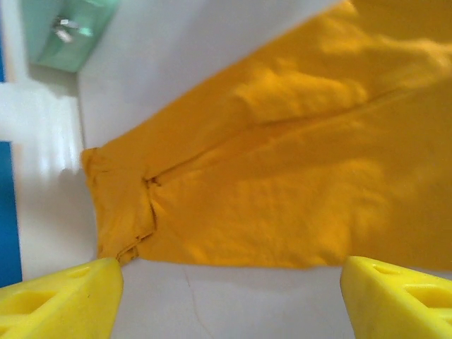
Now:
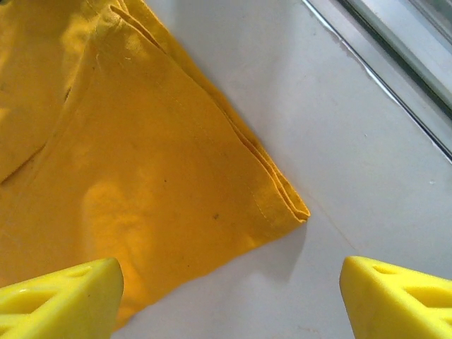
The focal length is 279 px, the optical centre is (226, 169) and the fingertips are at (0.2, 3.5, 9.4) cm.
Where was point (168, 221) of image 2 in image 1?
[416, 216]
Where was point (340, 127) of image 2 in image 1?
out of view
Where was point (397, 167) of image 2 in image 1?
out of view
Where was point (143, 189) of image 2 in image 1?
[409, 183]
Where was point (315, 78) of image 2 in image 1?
out of view
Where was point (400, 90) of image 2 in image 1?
out of view
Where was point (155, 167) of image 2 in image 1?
[435, 172]
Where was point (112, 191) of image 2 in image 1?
[375, 171]
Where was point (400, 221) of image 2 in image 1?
out of view
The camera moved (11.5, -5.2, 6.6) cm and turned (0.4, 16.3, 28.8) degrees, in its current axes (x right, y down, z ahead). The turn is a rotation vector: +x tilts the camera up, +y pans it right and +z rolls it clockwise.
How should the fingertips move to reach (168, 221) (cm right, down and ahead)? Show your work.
In image 1: (416, 216)
Lens distortion: small
Corrected for the turn = (416, 216) rotated by (-0.4, -16.3, -28.8) degrees = (319, 145)
Disparity in x = 319 - 168 = 151 px
Pixels from centre = 319 - 226 = 93 px
Depth = (focal length × move right - pixels from centre × move ahead) / disparity = (279 × 11.5 - 93 × 6.6) / 151 = (3208.5 - 613.8) / 151 = 2594.7 / 151 = 17.2 cm
Right of the camera = (x - centre x) × depth / focal length = (168 - 226) × 17.2 / 279 = -3.6 cm
Down from the camera = (y - centre y) × depth / focal length = (221 - 169) × 17.2 / 279 = 3.2 cm
From the fingertips = (right, down, depth) - fingertips = (-3.6, 3.2, 17.2) - (0.2, 3.5, 9.4) = (-3.8, -0.3, 7.8) cm
Between the fingers? no
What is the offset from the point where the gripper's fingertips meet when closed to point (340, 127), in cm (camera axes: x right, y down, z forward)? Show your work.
In image 1: out of view, so can't triangulate
Estimated depth ≈ 12.2 cm
Right of the camera = (x - centre x) × depth / focal length = (340 - 226) × 12.2 / 279 = 5.0 cm
Down from the camera = (y - centre y) × depth / focal length = (127 - 169) × 12.2 / 279 = -1.8 cm
From the fingertips = (right, down, depth) - fingertips = (5.0, -1.8, 12.2) - (0.2, 3.5, 9.4) = (4.8, -5.3, 2.8) cm
Between the fingers? no
